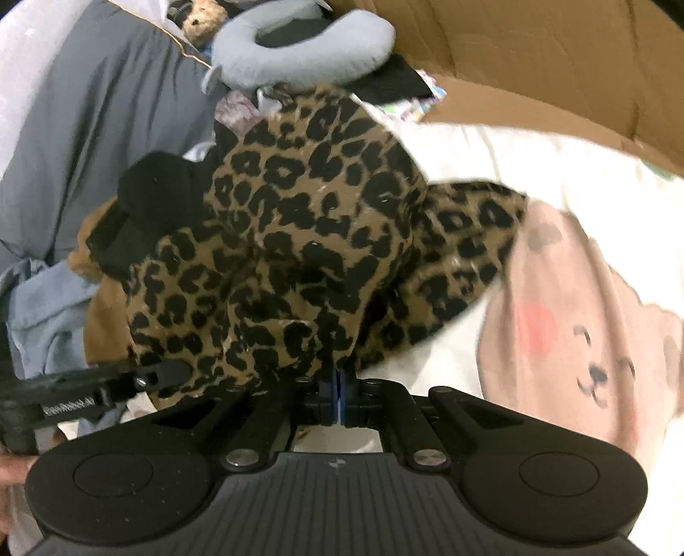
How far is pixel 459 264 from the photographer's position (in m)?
0.21

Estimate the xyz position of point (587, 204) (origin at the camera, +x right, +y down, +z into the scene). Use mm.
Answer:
(183, -67, 183)

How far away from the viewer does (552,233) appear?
188 mm

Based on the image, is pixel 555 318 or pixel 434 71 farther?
pixel 434 71

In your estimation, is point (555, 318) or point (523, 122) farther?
point (523, 122)

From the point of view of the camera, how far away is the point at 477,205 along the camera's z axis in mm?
218

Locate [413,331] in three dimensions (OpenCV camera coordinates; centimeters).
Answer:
(4.4, 2.5, 20.5)

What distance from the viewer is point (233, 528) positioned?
0.04m

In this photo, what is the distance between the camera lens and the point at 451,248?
213 millimetres

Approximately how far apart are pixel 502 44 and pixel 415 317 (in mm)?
328

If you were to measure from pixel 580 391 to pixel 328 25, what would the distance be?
20.68 inches

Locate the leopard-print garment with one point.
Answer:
(308, 222)

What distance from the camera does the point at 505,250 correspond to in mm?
201

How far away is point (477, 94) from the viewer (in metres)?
0.32

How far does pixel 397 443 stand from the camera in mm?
64

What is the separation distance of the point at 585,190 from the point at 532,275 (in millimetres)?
94

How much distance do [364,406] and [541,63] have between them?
0.37m

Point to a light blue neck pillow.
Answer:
(299, 47)
